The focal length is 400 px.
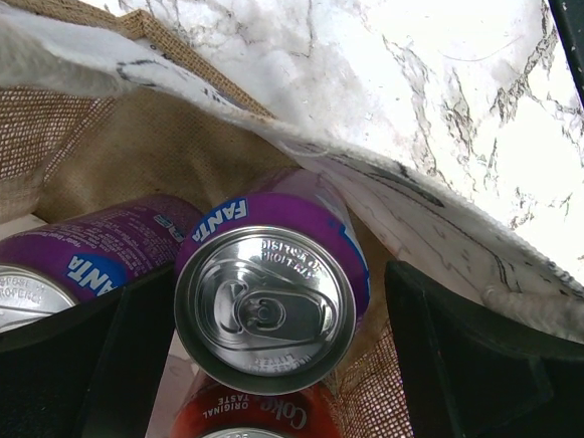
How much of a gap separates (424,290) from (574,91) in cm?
17.2

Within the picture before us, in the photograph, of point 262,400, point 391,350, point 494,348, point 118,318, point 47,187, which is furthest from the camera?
point 47,187

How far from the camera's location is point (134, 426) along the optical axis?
0.353ft

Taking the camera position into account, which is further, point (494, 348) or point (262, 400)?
point (262, 400)

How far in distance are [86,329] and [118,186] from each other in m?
0.156

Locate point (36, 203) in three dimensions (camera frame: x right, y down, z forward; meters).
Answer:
(-0.141, -0.009, 0.219)

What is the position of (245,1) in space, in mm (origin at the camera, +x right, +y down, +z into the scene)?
(-24, -113, 204)

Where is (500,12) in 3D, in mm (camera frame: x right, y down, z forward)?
(107, -106, 198)

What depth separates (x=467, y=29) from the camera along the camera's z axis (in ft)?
0.658

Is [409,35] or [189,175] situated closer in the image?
[409,35]

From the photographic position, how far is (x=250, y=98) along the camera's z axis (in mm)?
213

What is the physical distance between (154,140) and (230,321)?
140 mm

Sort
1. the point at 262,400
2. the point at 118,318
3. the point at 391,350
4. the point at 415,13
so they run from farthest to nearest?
1. the point at 415,13
2. the point at 391,350
3. the point at 262,400
4. the point at 118,318

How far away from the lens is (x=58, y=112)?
18.3cm

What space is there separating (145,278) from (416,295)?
8.1 cm

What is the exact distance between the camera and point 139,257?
0.141 m

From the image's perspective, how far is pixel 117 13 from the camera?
209 millimetres

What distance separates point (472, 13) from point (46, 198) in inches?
9.90

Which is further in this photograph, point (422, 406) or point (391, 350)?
point (391, 350)

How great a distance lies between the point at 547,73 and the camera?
20.3 cm

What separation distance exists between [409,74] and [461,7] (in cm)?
4.1

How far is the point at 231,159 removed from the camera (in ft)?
0.725

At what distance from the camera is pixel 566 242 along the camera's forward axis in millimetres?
221
